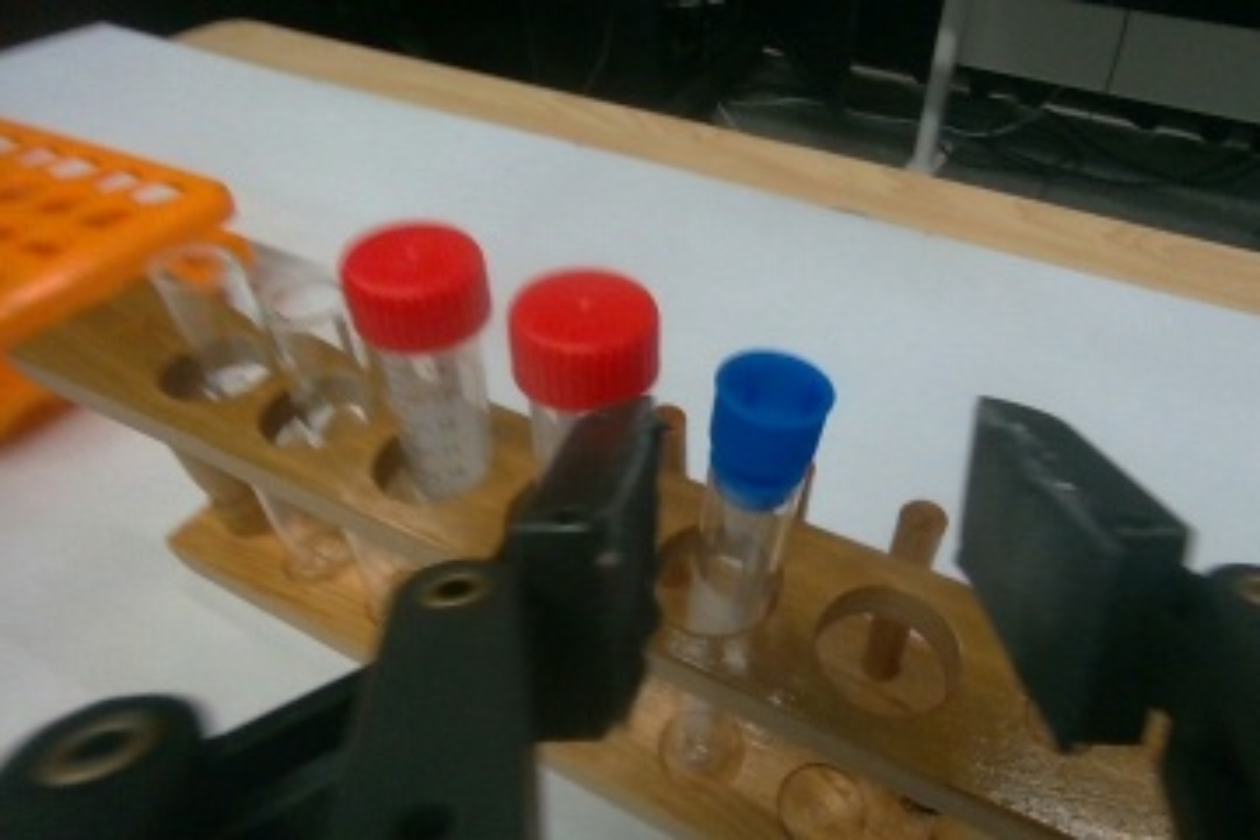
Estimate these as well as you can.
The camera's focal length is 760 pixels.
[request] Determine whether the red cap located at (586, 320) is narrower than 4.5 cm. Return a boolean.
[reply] true
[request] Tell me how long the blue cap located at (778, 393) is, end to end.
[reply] 2.2 cm
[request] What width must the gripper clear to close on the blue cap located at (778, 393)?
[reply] 1.4 cm
